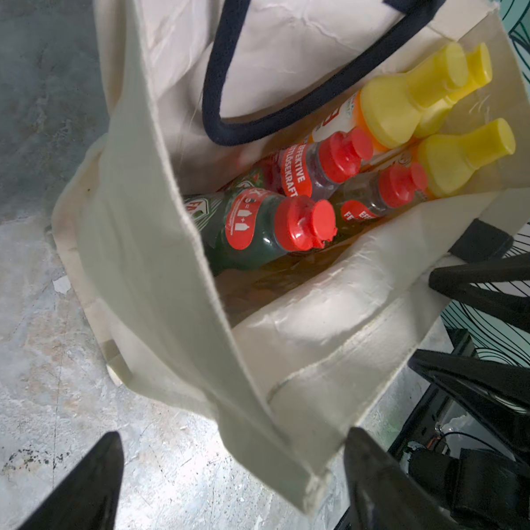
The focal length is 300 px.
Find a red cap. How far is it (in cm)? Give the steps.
Position in the image: (347, 148)
Edge pixels: (333, 134), (358, 172)
Size in pixels = √((358 − 333)² + (172 − 134)²) = 45 px
Real size ≈ 3.0 cm
Distance from the camera = focal length × real size ÷ size in pixels = 300 × 3.0 ÷ 45 = 20.0 cm
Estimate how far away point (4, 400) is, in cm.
24.2
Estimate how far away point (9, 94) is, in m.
0.282
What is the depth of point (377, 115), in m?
0.224
